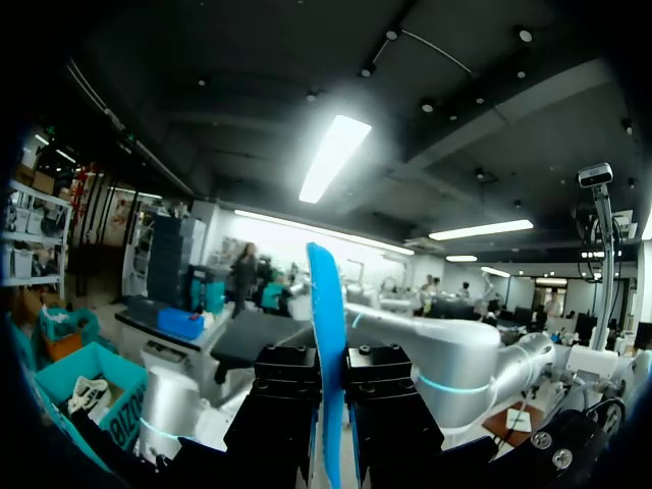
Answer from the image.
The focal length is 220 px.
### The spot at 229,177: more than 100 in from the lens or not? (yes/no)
yes

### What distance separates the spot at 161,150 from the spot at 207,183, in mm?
2322 mm

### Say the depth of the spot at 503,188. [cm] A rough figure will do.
265 cm

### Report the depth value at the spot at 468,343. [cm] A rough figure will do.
21 cm

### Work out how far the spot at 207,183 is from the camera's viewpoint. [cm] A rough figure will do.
492 cm

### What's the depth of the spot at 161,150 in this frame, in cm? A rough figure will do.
262 cm

